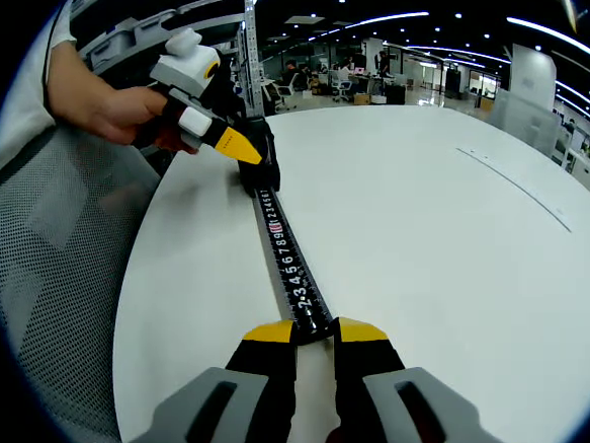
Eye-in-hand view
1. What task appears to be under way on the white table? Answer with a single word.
measuring
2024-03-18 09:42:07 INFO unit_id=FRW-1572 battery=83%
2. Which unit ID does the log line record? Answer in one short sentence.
The unit ID is FRW-1572.
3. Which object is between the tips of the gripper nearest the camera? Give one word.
tape
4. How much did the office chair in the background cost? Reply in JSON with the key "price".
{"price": "can't tell from the photo"}
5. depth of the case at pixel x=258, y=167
about 23.7 cm
